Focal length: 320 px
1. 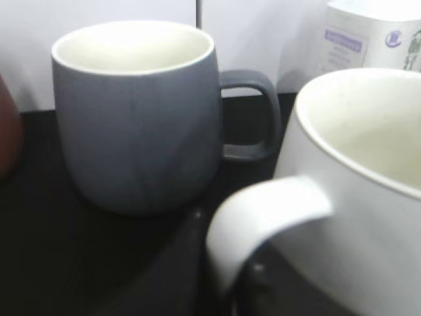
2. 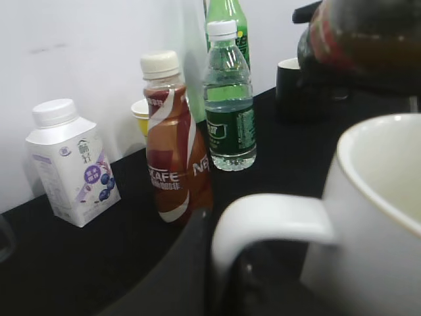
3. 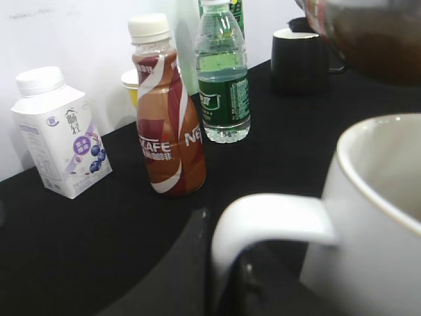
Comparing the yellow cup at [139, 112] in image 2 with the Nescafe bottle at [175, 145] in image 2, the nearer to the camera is the Nescafe bottle.
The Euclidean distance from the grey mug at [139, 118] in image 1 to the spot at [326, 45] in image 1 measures 143 millimeters.
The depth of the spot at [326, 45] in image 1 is 218 millimeters.
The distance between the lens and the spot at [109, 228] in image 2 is 323 millimeters.
